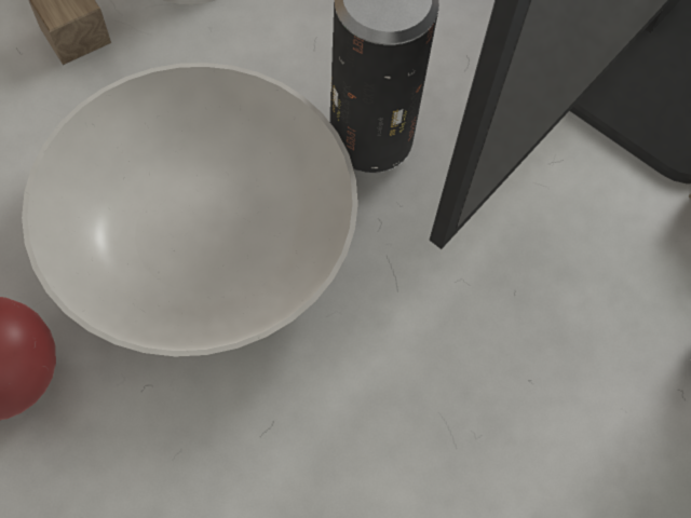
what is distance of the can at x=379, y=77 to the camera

about 46.7 cm

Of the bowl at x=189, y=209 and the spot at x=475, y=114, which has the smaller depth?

the spot at x=475, y=114

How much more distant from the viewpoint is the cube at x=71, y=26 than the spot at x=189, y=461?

about 8.0 cm

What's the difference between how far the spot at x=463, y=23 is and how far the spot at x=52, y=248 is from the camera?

about 11.6 cm

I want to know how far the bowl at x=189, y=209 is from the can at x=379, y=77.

about 14.9 cm

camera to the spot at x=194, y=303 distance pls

about 51.5 cm

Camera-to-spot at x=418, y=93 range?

about 49.9 cm

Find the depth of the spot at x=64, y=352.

about 50.5 cm

